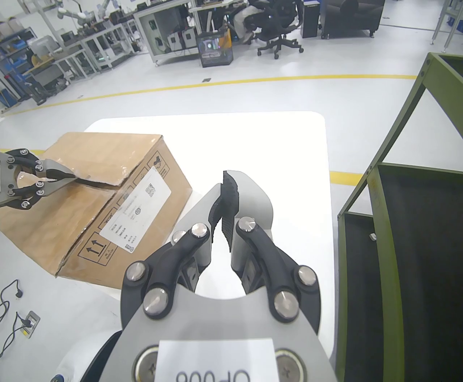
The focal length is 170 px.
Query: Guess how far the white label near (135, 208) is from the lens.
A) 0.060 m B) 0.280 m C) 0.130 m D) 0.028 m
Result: B) 0.280 m
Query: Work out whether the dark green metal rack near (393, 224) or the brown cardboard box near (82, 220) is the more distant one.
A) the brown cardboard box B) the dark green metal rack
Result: B) the dark green metal rack
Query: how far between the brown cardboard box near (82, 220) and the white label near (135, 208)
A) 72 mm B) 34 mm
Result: A) 72 mm
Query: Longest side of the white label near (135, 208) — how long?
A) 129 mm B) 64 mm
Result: A) 129 mm
